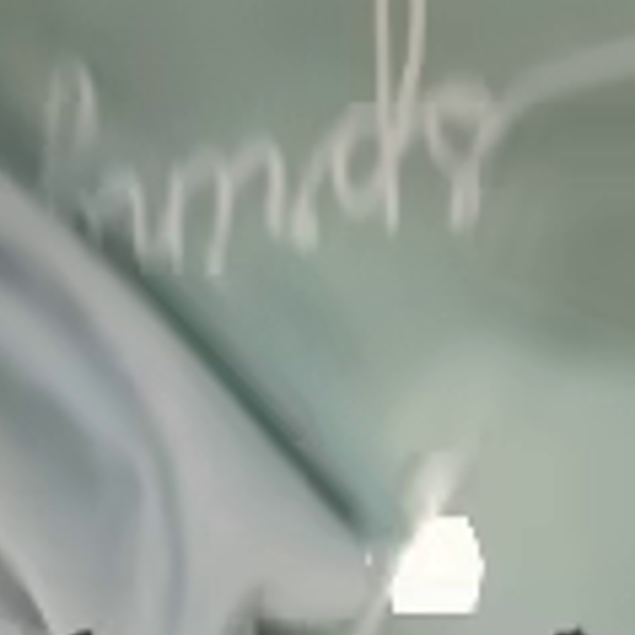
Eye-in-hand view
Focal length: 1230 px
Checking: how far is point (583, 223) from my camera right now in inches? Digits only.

7.5

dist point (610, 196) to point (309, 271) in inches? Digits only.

2.2

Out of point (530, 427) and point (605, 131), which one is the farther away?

point (530, 427)

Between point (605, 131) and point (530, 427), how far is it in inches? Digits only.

2.1

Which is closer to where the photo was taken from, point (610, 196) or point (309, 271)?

point (610, 196)

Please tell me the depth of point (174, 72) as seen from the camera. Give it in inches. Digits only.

8.5

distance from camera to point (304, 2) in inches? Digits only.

7.8

